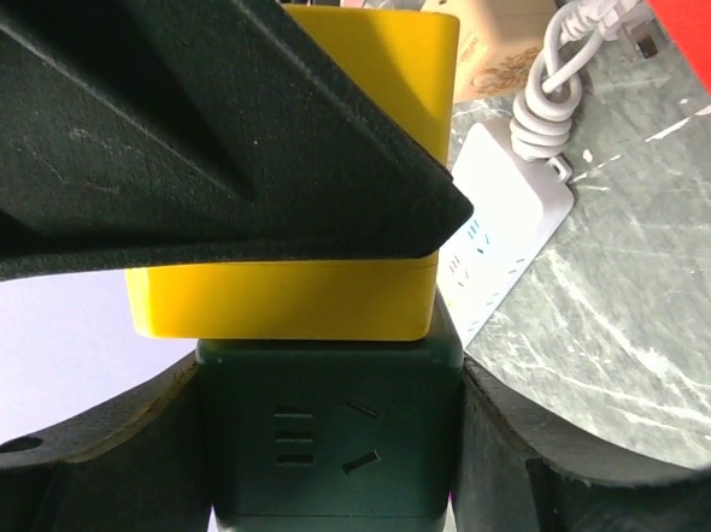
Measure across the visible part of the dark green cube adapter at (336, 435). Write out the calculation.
Physical span ≈ 5.6 cm
Edge pixels: (206, 451), (458, 421)
Apparent span = √((458 − 206)² + (451 − 421)²) = 254 px
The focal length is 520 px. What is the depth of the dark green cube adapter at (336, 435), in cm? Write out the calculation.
Distance from the camera = focal length × physical span ÷ apparent span = 520 × 5.6 ÷ 254 = 11.5 cm
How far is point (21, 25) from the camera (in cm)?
6.3
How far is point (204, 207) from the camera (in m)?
0.078
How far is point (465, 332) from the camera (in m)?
0.441
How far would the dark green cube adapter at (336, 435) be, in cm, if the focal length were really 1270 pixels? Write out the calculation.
Distance from the camera = focal length × physical span ÷ apparent span = 1270 × 5.6 ÷ 254 = 28.0 cm
